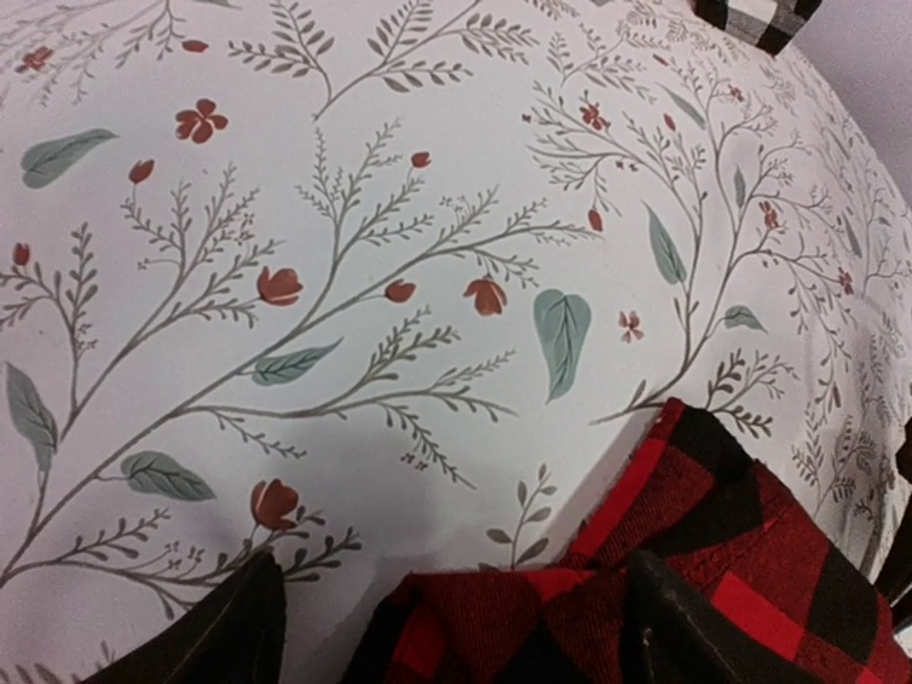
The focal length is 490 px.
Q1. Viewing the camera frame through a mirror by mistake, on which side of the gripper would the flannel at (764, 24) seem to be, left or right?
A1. left

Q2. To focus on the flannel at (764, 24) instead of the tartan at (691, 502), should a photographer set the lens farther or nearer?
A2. farther

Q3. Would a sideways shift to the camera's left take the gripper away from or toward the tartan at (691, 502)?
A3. away from

